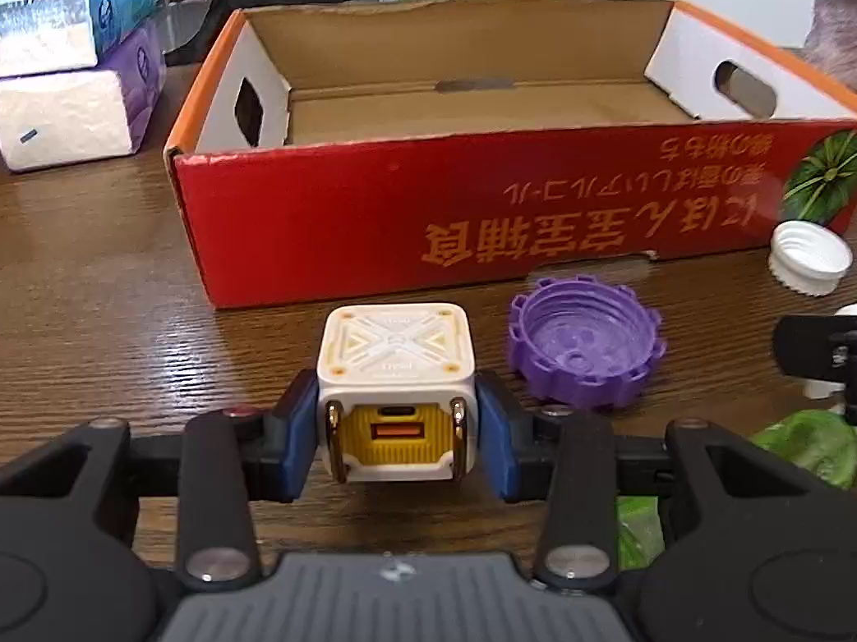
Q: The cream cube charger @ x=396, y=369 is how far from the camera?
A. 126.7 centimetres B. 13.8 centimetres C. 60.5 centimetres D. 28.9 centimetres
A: B
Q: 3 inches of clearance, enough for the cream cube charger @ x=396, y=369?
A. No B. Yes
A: B
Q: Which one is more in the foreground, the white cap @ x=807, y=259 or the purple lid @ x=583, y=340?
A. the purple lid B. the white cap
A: A
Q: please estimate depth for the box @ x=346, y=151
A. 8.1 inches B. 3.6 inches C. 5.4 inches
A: A
